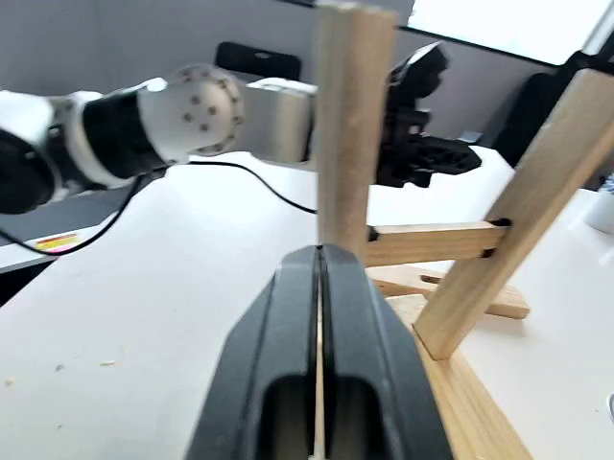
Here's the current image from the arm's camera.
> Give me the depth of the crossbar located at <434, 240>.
~180 mm
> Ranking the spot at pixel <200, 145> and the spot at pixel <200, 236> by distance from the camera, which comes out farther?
the spot at pixel <200, 236>
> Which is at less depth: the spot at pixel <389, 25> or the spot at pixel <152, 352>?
the spot at pixel <389, 25>
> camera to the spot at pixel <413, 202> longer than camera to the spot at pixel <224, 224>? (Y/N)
Y
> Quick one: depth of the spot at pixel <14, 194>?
~207 mm
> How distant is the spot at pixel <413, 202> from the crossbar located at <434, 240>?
~339 mm
